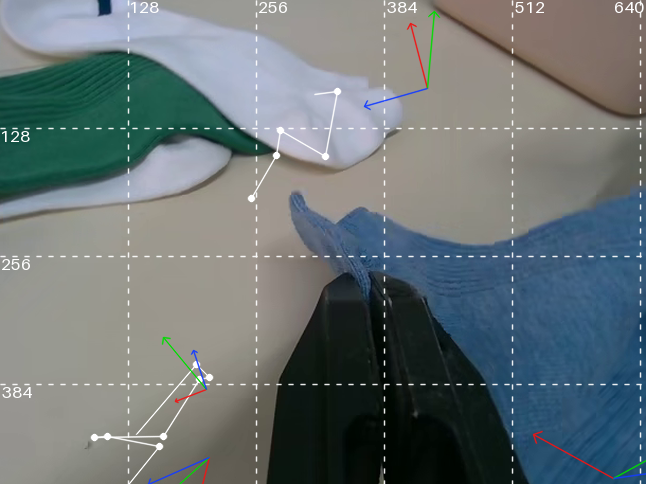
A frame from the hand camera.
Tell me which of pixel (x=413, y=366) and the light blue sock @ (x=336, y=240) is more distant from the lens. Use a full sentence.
Between pixel (x=413, y=366) and the light blue sock @ (x=336, y=240), the one lying at greater depth is the light blue sock @ (x=336, y=240).
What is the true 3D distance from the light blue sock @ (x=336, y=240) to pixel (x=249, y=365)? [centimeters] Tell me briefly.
Straight-line distance, the light blue sock @ (x=336, y=240) to pixel (x=249, y=365): 4.8 centimetres.
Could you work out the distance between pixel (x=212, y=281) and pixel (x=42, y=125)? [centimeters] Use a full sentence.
The straight-line distance between pixel (x=212, y=281) and pixel (x=42, y=125) is 9.6 centimetres.
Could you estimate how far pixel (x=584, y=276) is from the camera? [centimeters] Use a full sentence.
The z-distance from the camera to pixel (x=584, y=276) is 11.6 centimetres.
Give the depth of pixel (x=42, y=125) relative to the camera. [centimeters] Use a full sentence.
The camera depth at pixel (x=42, y=125) is 16.2 centimetres.
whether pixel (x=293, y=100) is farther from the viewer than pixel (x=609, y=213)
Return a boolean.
True
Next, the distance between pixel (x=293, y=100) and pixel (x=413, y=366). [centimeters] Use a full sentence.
The straight-line distance between pixel (x=293, y=100) and pixel (x=413, y=366) is 16.9 centimetres.
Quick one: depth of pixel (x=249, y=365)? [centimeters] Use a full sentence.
The depth of pixel (x=249, y=365) is 12.1 centimetres.
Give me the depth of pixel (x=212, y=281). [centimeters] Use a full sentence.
The image puts pixel (x=212, y=281) at a depth of 13.9 centimetres.
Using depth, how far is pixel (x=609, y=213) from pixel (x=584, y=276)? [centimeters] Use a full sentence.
From pixel (x=609, y=213) to pixel (x=584, y=276) it is 2.4 centimetres.
